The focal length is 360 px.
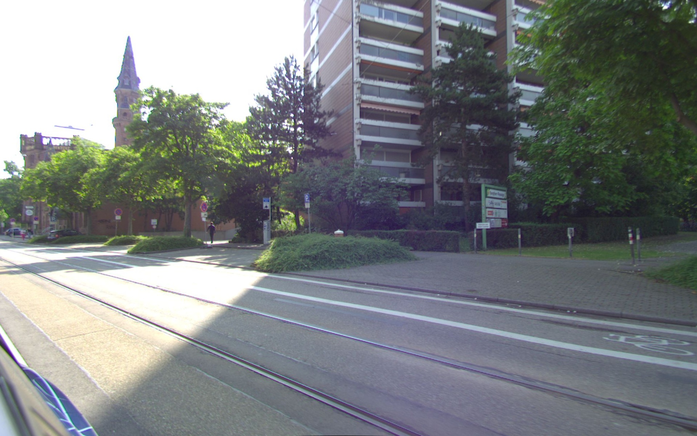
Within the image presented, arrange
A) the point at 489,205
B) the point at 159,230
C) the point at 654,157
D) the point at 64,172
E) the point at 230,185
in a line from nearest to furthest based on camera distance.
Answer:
1. the point at 654,157
2. the point at 489,205
3. the point at 230,185
4. the point at 64,172
5. the point at 159,230

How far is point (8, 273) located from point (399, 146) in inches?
723

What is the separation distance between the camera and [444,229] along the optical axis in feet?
54.0

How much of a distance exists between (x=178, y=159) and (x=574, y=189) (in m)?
20.8

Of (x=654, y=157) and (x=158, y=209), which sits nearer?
(x=654, y=157)

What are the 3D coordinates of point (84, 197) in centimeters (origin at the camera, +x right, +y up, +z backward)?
(-2710, 201, -3798)

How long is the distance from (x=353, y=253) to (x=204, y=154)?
14500mm

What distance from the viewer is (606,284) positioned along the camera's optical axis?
26.6ft

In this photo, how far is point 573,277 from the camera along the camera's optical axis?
30.0 feet

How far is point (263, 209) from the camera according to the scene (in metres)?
26.0

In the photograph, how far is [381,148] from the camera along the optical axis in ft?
84.3

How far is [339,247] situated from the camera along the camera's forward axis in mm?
11789

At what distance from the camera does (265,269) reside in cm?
1240

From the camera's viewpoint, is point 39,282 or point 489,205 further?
point 489,205

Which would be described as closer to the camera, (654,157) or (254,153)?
(654,157)

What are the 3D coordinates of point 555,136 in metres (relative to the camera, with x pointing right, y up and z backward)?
(12.17, 4.48, -20.72)

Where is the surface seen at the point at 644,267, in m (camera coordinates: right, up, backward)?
(8.48, -1.38, -10.19)

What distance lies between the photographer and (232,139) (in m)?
25.7

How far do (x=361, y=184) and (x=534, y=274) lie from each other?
35.6 ft

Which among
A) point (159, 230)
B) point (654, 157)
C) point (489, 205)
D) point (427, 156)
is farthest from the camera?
point (159, 230)

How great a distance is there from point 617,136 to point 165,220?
170 feet

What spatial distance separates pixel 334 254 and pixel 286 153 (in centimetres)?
1559

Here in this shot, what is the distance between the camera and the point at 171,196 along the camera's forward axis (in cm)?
4074
